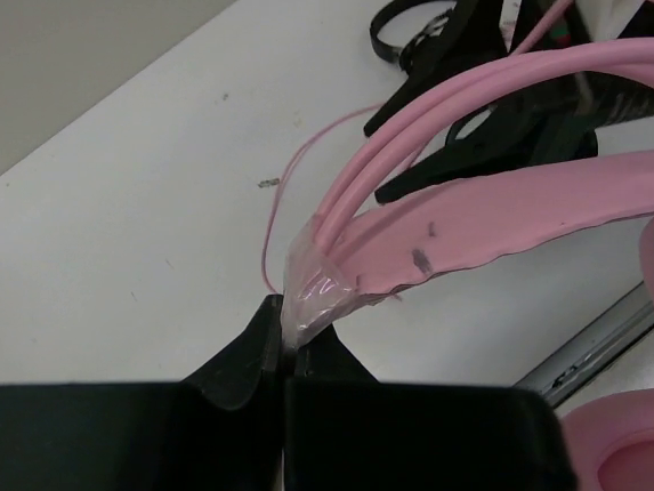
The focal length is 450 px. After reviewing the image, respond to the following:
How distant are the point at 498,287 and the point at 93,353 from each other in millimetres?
520

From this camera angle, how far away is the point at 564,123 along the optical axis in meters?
0.19

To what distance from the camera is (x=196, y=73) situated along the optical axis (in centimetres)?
69.9

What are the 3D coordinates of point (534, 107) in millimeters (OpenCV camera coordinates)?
(83, -55, 182)

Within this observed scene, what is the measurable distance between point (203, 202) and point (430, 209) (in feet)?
1.82

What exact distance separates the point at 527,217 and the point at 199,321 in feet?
1.71

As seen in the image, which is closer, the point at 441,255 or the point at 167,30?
the point at 441,255

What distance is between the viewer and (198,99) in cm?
68.2

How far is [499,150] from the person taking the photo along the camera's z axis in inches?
8.13

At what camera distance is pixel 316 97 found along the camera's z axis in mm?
649

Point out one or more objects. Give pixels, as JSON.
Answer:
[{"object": "thin pink cable", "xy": [264, 257]}]

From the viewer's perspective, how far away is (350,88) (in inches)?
25.38

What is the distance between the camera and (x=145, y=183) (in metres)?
0.65

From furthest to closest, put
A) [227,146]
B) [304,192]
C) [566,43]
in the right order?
[227,146]
[304,192]
[566,43]

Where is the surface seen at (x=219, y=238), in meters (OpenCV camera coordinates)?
(-0.145, -0.010, 0.602)

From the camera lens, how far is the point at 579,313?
0.50 m

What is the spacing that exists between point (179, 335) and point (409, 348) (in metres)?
0.29

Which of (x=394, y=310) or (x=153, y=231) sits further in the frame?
(x=153, y=231)
